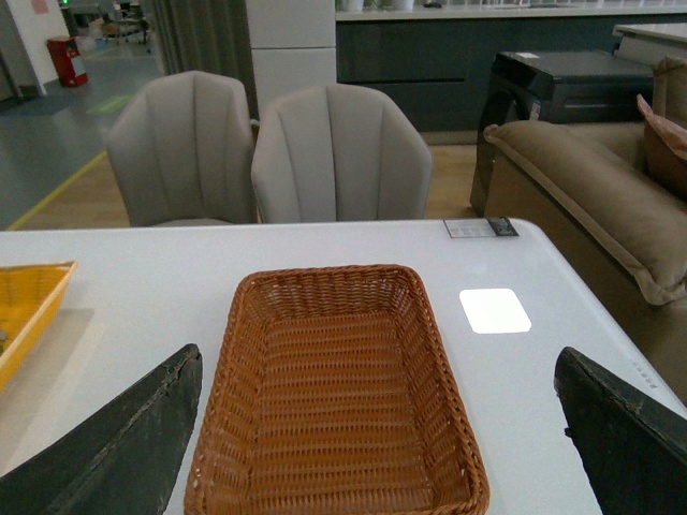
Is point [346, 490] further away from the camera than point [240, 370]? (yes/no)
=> No.
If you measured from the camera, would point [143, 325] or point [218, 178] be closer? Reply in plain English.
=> The nearer to the camera, of point [143, 325] and point [218, 178], is point [143, 325].
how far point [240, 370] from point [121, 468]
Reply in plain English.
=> Measured in 3D, the distance from point [240, 370] to point [121, 468] is 415 mm.
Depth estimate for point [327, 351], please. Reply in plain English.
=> The distance between the lens and point [327, 351] is 540 mm.
